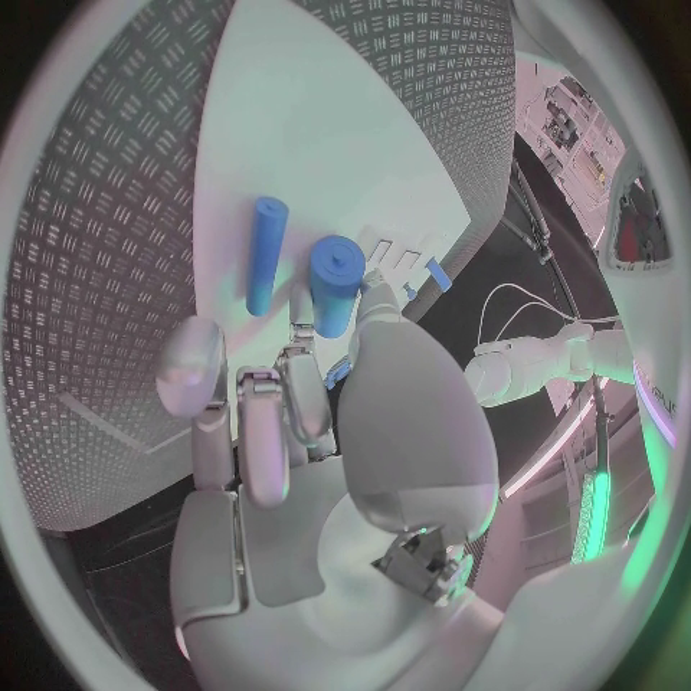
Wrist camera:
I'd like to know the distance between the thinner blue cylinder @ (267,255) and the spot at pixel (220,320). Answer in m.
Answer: 0.051
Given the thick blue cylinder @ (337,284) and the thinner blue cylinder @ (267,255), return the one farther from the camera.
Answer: thick blue cylinder
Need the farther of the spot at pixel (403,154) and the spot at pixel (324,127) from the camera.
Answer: spot at pixel (403,154)
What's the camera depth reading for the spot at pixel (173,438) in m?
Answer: 0.163
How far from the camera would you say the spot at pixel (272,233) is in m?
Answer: 0.068
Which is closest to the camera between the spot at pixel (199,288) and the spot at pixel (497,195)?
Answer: spot at pixel (199,288)
